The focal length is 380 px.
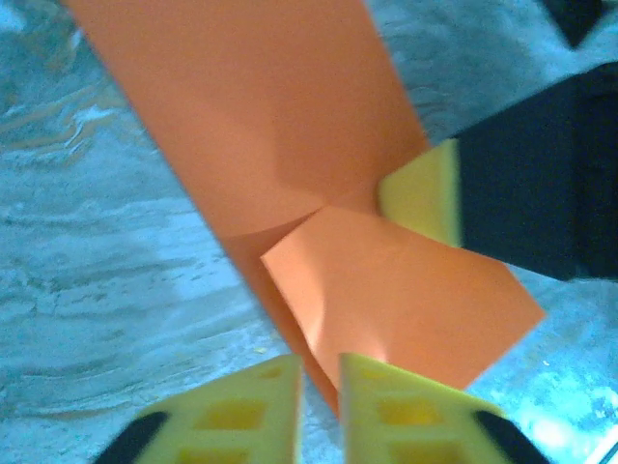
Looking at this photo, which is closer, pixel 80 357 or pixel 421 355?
pixel 80 357

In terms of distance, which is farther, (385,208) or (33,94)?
(385,208)

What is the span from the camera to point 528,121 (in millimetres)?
108

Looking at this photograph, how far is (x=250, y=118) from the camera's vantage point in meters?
0.130

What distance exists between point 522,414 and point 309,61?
0.204 metres

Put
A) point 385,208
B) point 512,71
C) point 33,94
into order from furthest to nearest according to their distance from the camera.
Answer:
1. point 512,71
2. point 385,208
3. point 33,94

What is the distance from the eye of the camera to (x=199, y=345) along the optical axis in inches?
4.89

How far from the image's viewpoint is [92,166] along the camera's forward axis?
10.9 centimetres

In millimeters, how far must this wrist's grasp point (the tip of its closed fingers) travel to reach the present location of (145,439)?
45

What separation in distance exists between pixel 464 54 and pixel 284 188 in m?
0.110

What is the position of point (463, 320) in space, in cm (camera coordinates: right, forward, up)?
(6.6, 16.6, -3.9)

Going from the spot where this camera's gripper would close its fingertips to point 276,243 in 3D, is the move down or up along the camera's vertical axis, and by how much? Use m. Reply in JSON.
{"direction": "up", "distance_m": 0.031}

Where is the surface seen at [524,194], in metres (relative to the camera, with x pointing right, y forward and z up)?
(0.062, 0.111, 0.011)

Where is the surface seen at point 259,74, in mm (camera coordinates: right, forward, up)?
(-19, 130, 54)

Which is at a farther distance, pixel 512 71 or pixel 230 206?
pixel 512 71

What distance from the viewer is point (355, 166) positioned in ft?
0.487

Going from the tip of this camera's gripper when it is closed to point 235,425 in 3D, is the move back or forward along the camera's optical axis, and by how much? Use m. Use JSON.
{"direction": "back", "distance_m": 0.020}

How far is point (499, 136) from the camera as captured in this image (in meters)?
0.112

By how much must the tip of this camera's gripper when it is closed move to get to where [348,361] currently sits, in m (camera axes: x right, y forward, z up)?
(0.006, -0.009, 0.006)

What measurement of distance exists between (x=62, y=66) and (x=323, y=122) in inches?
3.28

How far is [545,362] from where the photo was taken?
0.205 meters

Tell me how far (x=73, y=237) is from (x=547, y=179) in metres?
0.137

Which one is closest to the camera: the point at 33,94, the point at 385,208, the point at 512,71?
the point at 33,94

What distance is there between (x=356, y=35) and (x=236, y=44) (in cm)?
5.0

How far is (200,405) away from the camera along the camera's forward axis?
0.220ft

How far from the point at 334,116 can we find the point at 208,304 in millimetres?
82

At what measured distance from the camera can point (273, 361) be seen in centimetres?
8.5
